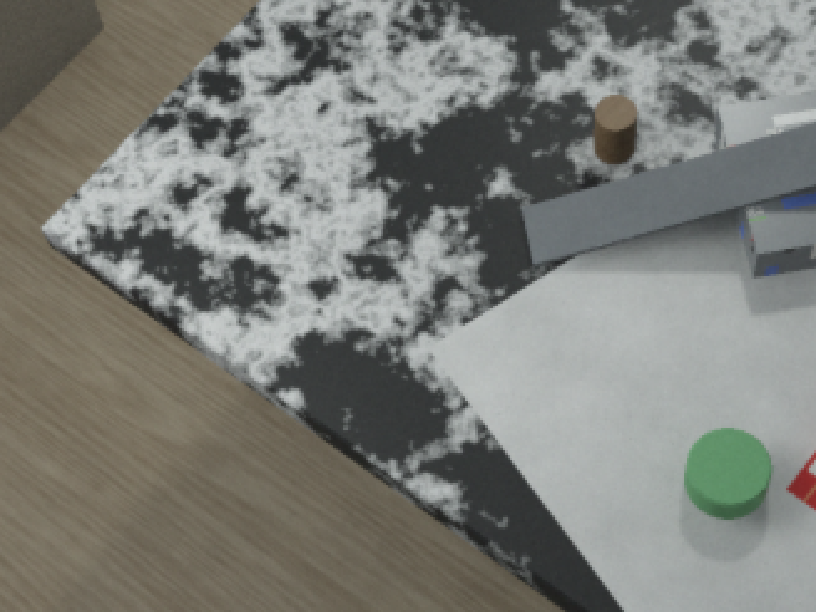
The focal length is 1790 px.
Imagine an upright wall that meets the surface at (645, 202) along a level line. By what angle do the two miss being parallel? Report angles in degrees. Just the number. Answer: 77
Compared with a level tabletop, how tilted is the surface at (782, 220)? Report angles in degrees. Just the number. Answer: 0
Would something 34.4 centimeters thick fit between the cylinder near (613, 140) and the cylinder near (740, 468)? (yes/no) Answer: no
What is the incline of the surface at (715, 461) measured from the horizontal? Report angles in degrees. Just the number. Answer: 0
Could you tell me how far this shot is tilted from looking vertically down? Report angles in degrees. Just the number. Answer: 28
